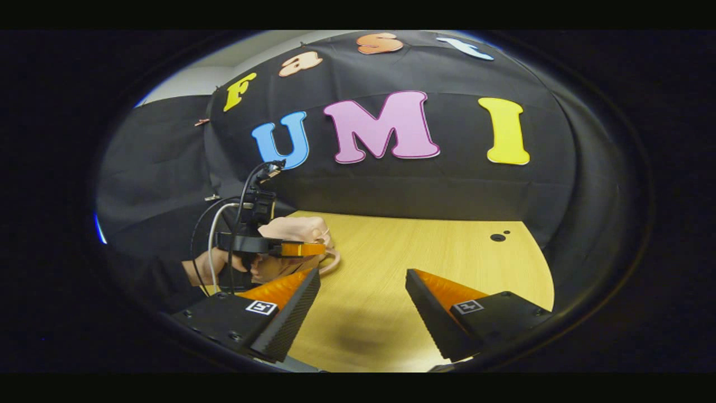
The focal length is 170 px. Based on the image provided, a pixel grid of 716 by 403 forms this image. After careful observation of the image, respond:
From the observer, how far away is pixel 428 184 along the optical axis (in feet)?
1.811

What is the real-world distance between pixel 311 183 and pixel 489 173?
737 mm

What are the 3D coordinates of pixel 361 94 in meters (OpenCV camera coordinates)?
(0.011, -0.440, 0.402)

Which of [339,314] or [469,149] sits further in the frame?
[469,149]

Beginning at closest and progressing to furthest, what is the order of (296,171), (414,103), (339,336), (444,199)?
(339,336) → (414,103) → (444,199) → (296,171)

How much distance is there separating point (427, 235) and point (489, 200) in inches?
11.75

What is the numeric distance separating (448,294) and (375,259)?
1.339 feet

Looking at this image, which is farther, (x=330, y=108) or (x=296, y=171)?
(x=296, y=171)

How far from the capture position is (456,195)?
1.754 ft

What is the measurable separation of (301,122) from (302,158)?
0.609ft

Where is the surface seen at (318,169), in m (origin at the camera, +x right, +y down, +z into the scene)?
(-0.169, -0.218, 0.678)

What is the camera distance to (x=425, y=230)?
59.6 centimetres

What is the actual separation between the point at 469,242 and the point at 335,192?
23.14 inches

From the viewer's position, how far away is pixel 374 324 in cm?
27.6

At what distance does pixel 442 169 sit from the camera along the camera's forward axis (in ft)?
1.607

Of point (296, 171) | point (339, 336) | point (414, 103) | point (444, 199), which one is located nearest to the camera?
point (339, 336)

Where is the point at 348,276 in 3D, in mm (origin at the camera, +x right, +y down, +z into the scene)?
(-26, 187, 430)

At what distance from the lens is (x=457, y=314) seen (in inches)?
2.41

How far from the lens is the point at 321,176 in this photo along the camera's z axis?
699mm

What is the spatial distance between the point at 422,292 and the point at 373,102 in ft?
1.830

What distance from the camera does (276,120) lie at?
1.854 ft

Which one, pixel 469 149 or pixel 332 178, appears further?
pixel 332 178

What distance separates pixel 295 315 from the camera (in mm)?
79
